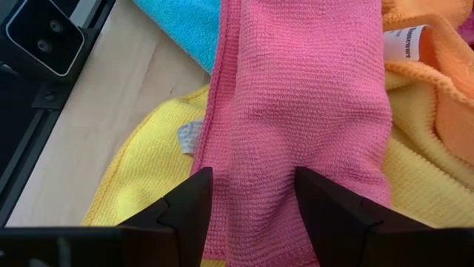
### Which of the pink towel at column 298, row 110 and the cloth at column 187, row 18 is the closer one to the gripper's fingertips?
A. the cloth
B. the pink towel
B.

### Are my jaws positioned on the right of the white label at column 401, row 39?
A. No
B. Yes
A.

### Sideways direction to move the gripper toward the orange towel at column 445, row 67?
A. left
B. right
B.

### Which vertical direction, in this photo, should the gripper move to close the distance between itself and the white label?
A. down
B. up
B.

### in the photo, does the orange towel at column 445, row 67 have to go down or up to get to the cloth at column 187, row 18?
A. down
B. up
B.

